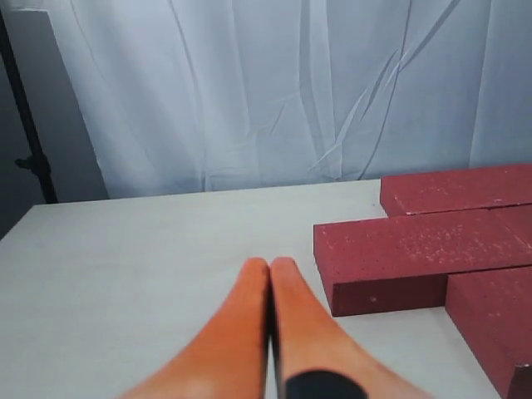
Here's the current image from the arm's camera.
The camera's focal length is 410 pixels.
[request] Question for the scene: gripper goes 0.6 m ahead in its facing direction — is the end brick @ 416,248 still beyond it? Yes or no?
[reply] no
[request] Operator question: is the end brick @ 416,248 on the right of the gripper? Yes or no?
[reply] yes
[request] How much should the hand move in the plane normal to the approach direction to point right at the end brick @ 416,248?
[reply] right 0.179 m and down 0.176 m
